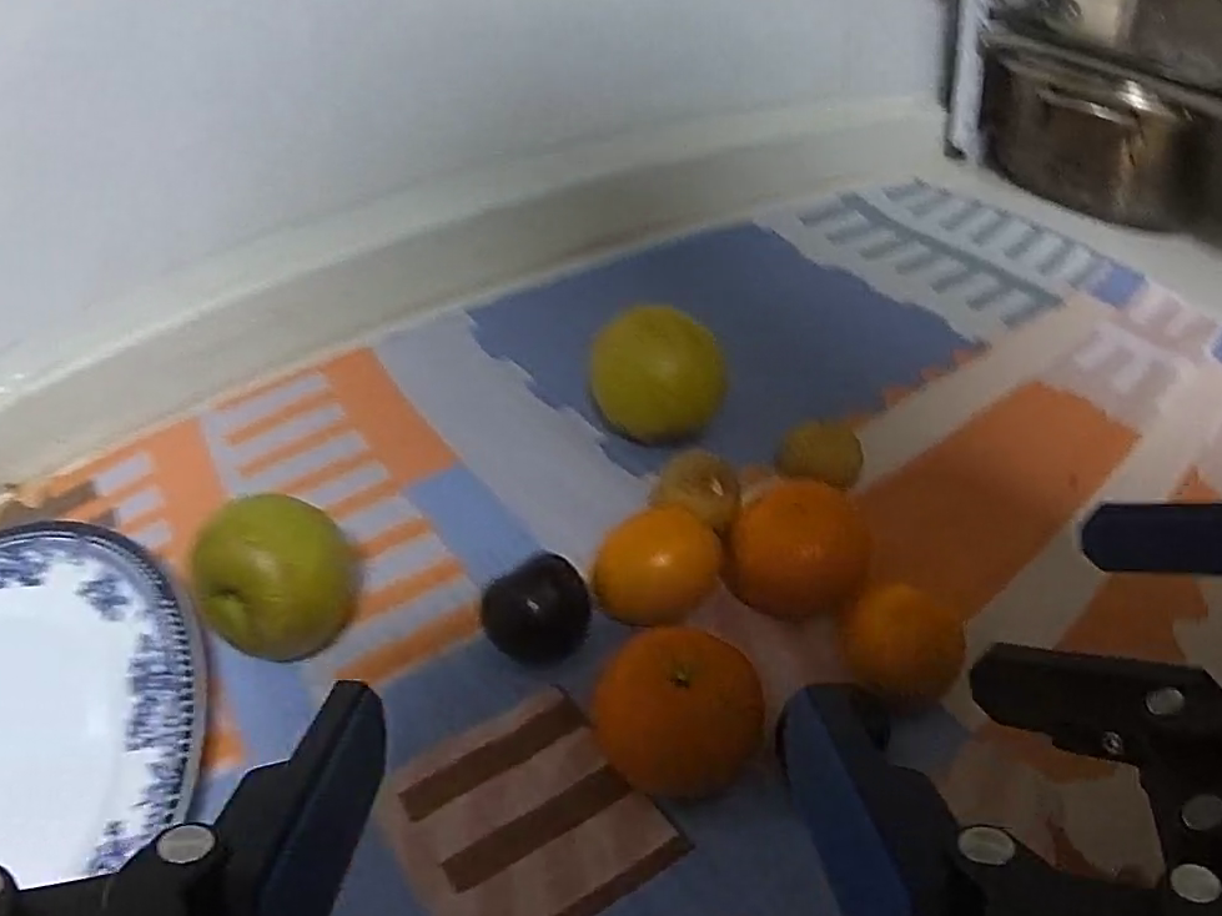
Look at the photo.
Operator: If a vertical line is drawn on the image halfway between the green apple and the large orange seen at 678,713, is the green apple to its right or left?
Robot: left
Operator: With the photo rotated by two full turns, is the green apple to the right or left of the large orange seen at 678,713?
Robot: left
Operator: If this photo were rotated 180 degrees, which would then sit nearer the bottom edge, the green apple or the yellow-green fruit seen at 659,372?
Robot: the yellow-green fruit
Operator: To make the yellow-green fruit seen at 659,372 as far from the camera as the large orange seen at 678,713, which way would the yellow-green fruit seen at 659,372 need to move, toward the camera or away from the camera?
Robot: toward the camera
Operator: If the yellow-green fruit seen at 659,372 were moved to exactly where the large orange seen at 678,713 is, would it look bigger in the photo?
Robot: yes
